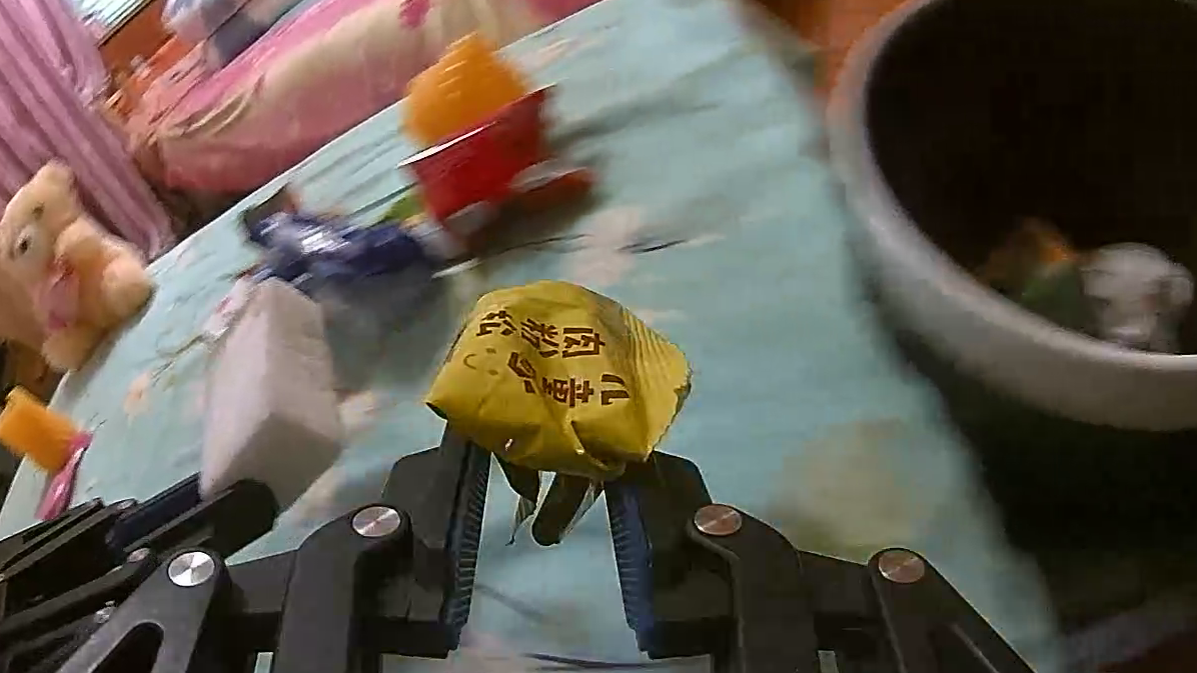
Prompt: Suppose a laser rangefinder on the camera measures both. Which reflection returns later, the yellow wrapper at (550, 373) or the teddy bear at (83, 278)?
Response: the teddy bear

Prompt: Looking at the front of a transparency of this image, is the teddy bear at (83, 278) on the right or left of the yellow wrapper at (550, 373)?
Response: left

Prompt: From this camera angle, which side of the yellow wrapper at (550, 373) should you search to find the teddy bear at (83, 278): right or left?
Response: left

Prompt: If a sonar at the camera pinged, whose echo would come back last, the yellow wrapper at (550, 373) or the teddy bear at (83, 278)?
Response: the teddy bear

